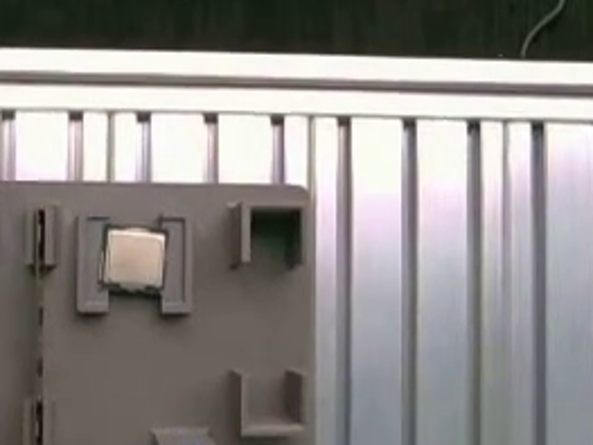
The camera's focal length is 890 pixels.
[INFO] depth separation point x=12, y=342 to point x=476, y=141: 8.3 centimeters
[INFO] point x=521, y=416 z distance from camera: 55.5 centimeters
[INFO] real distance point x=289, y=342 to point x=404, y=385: 7.6 centimeters
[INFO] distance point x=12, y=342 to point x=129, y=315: 6.8 centimeters
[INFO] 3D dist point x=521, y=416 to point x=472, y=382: 3.7 centimeters
